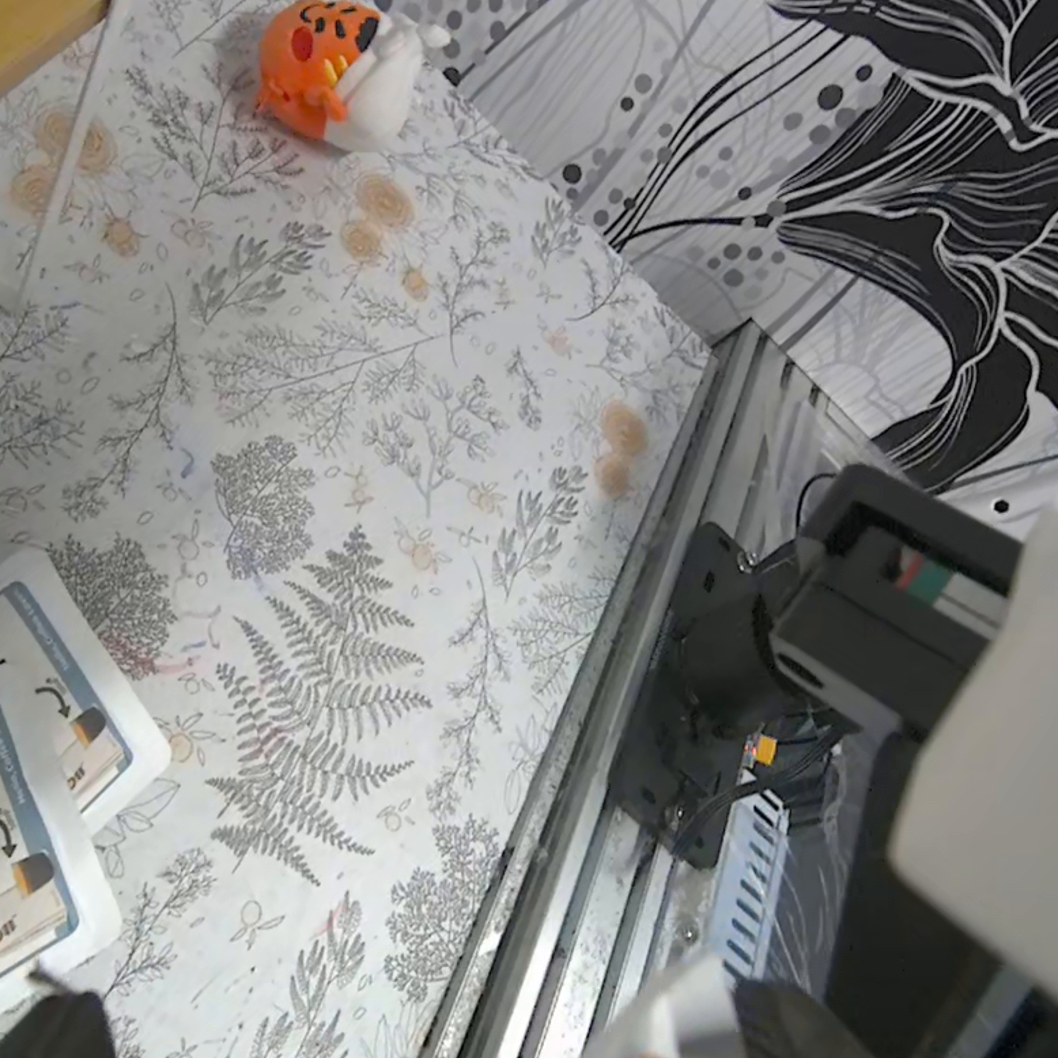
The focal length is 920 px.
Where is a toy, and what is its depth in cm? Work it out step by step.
Position in the image: (337, 53)
Edges: (262, 50), (413, 95)
Size in pixels = √((413 - 262)² + (95 - 50)²) = 158 px
Physical size ≈ 8.7 cm
Distance from the camera = focal length · physical size / size in pixels = 920 · 8.7 / 158 = 50.7 cm
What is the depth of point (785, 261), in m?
0.702
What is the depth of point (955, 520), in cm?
12.6
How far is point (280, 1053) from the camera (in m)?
0.347
